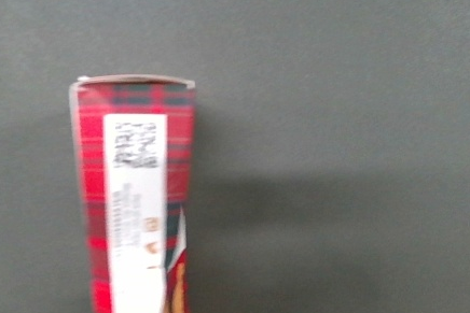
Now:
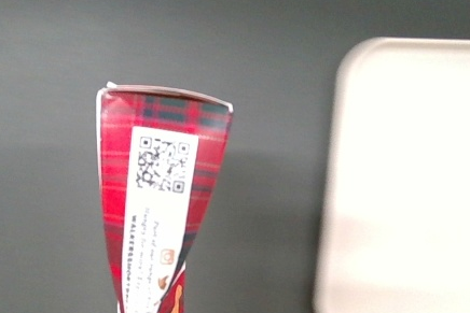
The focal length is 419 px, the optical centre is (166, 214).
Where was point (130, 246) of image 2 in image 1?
moved
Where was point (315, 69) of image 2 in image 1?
out of view
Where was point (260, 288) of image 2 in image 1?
out of view
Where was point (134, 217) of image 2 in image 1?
moved
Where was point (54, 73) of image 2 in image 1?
out of view
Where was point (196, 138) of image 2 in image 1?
moved
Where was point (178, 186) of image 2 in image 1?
moved
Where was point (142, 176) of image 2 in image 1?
moved
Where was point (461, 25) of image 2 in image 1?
out of view
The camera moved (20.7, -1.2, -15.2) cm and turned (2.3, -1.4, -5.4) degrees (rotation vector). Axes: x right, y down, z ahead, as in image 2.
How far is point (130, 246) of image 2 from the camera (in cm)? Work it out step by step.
In image 1: it moved, so can't triangulate
Depth by eye ≈ 12.5 cm
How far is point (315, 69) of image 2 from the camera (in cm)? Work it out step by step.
In image 1: out of view, so can't triangulate
Depth by eye ≈ 35.7 cm
